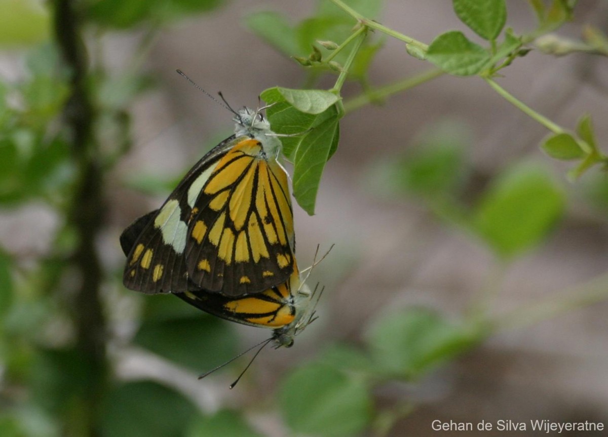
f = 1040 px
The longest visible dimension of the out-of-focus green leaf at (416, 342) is 2.1 cm.
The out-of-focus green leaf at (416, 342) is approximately 1.2 cm in width.
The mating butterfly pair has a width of 2.6 cm.
